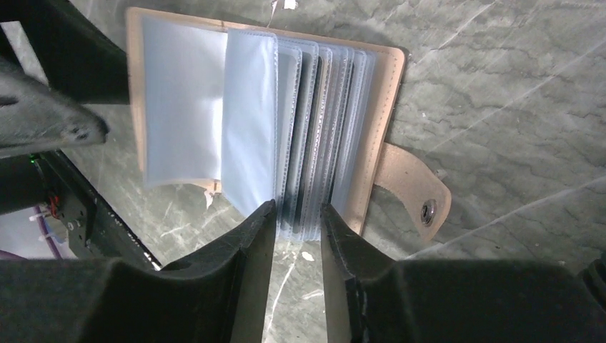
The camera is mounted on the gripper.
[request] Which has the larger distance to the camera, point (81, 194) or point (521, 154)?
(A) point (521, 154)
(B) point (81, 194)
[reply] B
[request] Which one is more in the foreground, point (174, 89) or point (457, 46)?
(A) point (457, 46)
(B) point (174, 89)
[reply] A
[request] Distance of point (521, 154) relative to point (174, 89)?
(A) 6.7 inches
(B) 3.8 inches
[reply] A
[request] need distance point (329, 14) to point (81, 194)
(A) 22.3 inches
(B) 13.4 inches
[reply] B
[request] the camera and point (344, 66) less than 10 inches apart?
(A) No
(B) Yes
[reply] B
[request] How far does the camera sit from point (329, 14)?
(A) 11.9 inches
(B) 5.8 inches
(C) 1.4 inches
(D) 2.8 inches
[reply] B
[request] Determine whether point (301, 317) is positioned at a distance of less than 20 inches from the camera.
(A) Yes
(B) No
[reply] A
